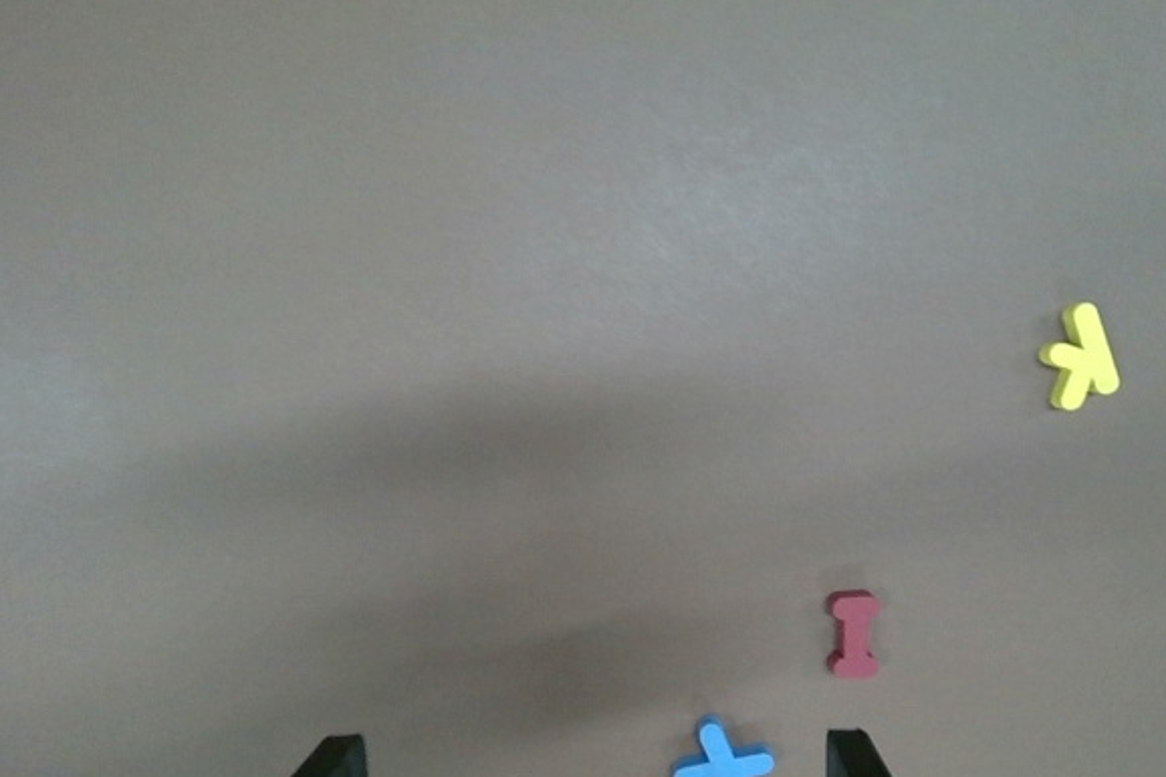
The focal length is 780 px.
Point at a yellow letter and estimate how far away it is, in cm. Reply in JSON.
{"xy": [1080, 358], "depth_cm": 27.0}
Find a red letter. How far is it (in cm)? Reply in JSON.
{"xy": [854, 636], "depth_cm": 28.6}
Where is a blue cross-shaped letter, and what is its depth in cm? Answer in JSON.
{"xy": [723, 765], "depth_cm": 29.4}
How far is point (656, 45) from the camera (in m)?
0.254
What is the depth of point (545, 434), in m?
0.273
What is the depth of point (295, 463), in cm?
27.1
